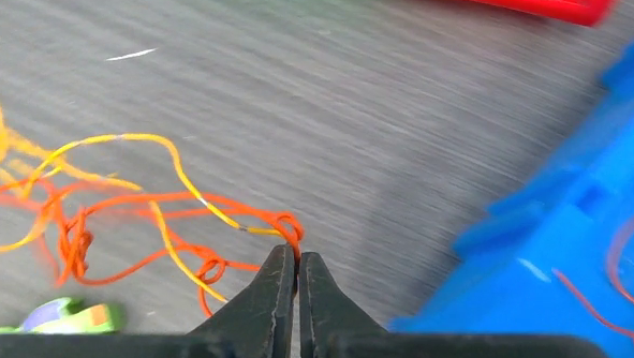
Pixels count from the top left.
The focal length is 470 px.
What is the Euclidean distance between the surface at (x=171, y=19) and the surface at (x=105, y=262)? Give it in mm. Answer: approximately 144mm
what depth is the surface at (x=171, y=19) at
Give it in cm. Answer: approximately 27.6cm
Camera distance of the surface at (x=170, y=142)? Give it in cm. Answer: approximately 25.6cm
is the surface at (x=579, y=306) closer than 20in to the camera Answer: yes
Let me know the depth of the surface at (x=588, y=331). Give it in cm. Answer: approximately 23.9cm
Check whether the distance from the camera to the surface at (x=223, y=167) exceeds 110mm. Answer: yes
